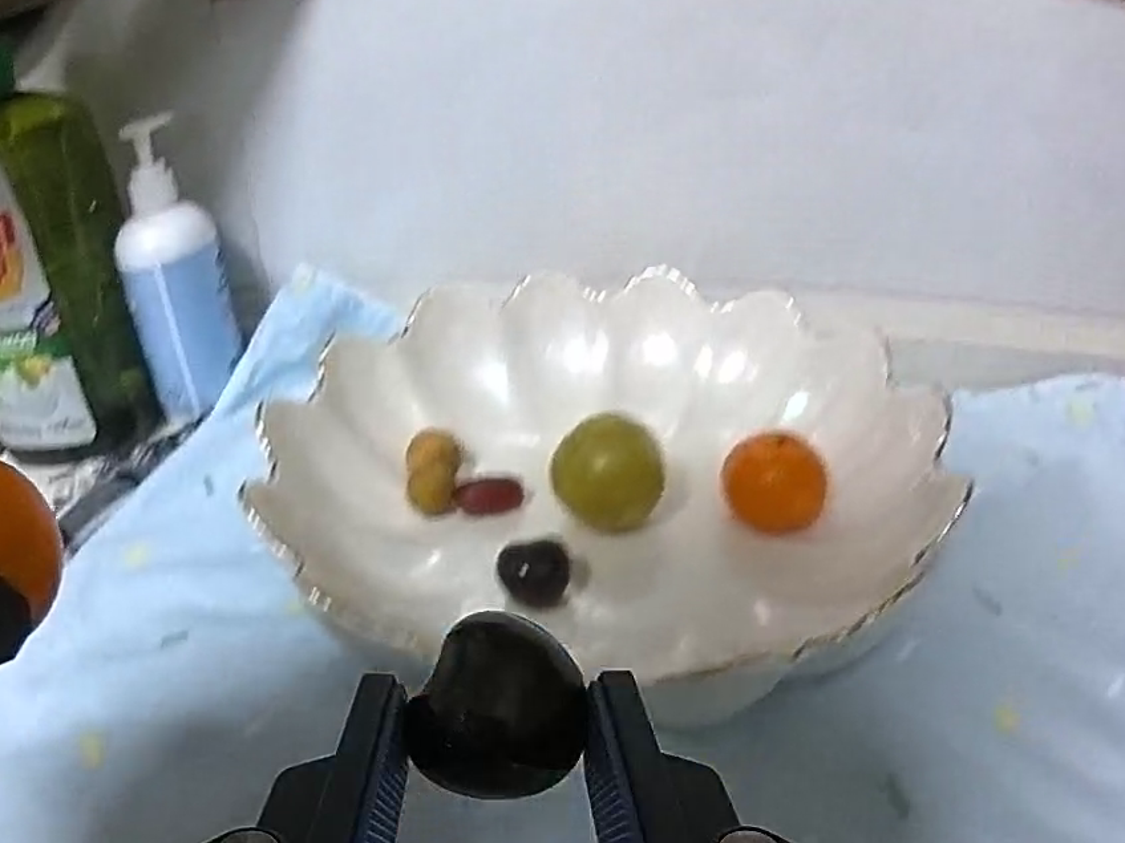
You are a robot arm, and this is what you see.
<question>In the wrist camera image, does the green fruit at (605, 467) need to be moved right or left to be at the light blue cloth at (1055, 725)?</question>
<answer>right</answer>
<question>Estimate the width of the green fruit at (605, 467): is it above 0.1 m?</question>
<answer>no</answer>
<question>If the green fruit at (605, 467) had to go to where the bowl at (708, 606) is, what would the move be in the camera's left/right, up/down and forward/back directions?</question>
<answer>right by 0.04 m, down by 0.05 m, back by 0.02 m</answer>
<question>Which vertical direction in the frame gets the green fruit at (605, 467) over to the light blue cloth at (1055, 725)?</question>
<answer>down</answer>
